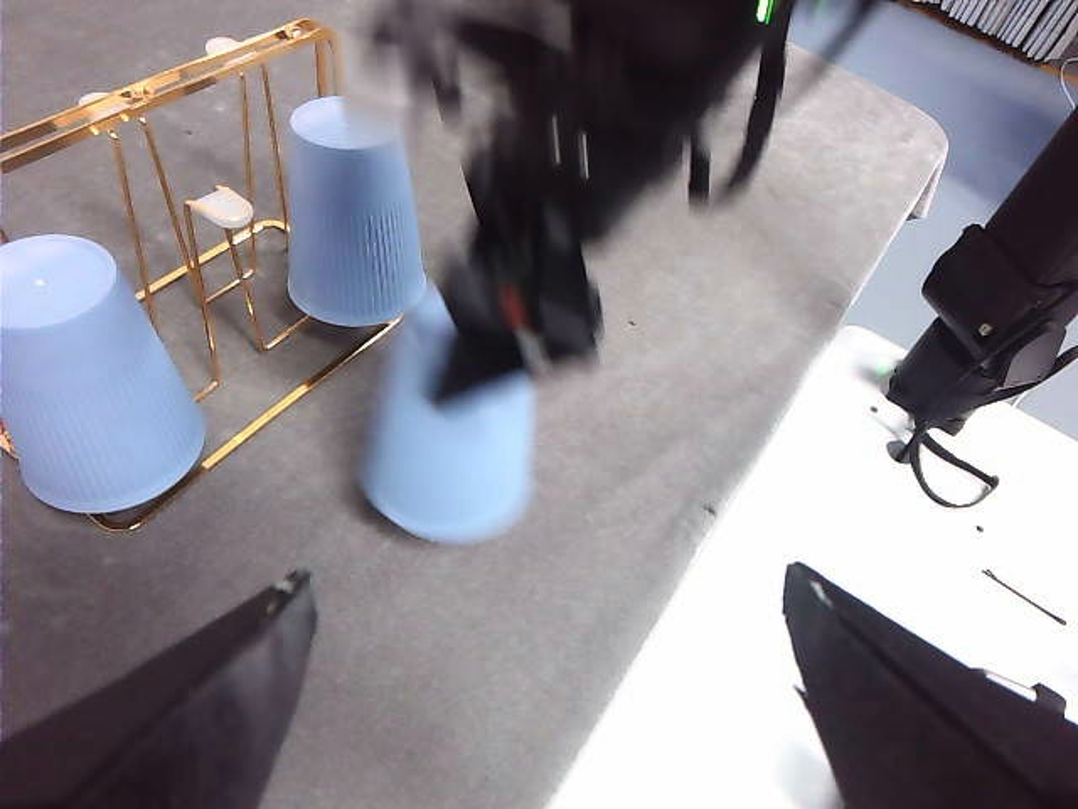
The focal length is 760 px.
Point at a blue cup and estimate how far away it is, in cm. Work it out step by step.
Location: (103, 417)
Endpoints: (41, 237), (132, 505)
Size in pixels = sqrt((132 - 41)^2 + (505 - 237)^2) = 283 px
Real size: about 12.7 cm
Depth = focal length * real size / size in pixels = 760 * 12.7 / 283 = 34.1 cm
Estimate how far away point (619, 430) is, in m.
0.51
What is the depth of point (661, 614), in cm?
43.3
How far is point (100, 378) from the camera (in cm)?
31.8
